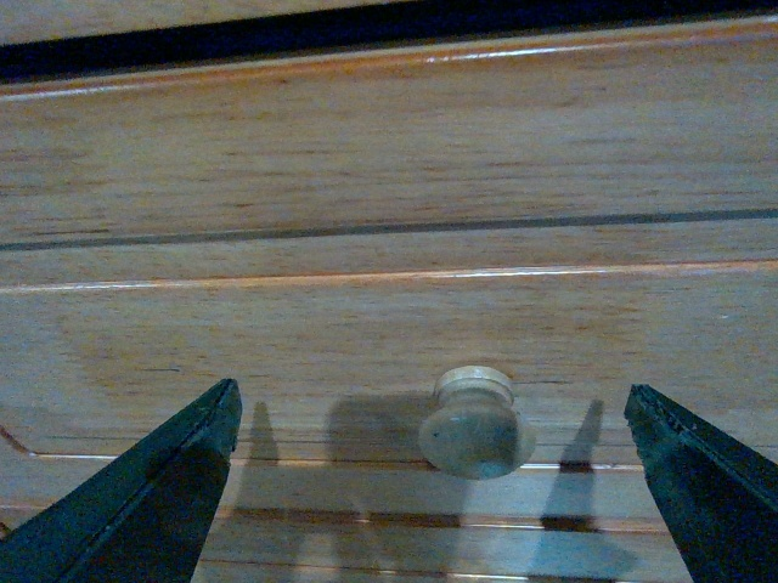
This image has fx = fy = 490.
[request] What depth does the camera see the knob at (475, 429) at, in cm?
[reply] 10.7 cm or so.
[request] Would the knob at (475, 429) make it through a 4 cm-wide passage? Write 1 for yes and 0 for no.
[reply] 1
